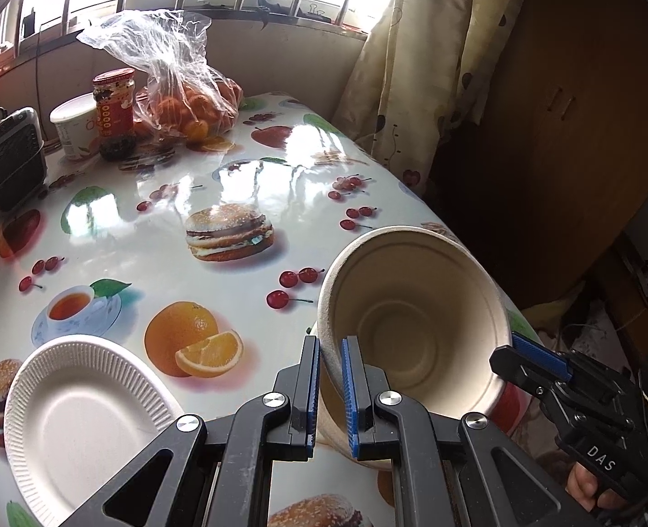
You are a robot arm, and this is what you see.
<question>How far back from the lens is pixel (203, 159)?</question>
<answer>Somewhere near 0.360 meters.</answer>
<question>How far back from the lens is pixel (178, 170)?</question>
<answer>Somewhere near 0.331 meters.</answer>
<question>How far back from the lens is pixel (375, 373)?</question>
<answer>Somewhere near 0.094 meters.</answer>
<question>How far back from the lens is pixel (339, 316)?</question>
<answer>Somewhere near 0.157 meters.</answer>
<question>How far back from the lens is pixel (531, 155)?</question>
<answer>Somewhere near 0.689 meters.</answer>
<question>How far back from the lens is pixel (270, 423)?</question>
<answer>Somewhere near 0.072 meters.</answer>
